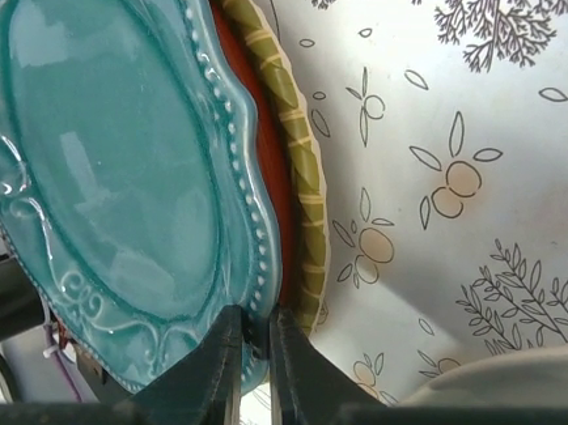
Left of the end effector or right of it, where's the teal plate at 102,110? Left
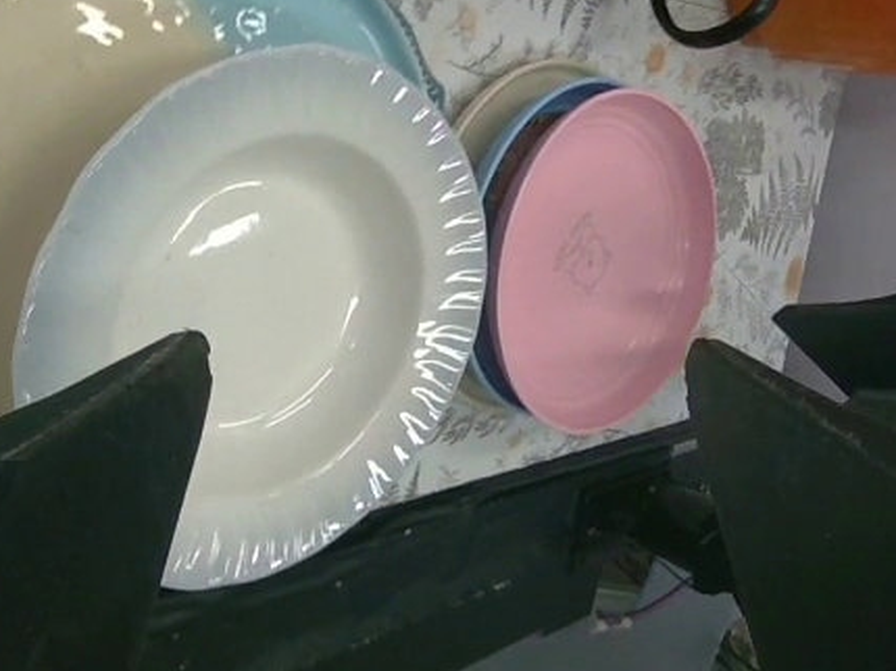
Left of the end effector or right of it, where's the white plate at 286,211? Left
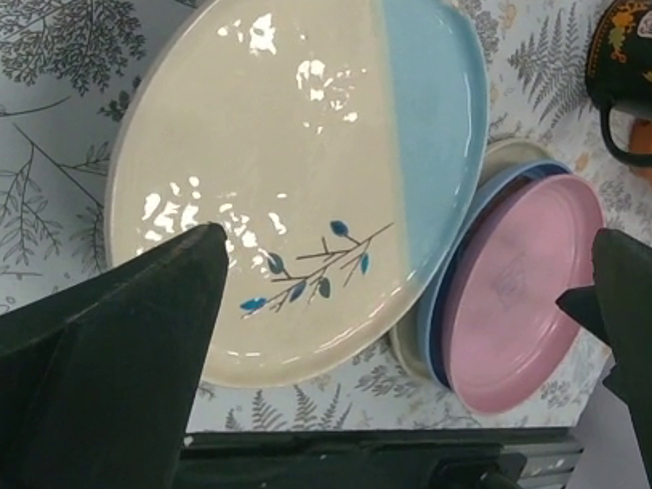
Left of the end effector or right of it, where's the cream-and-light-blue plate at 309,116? Left
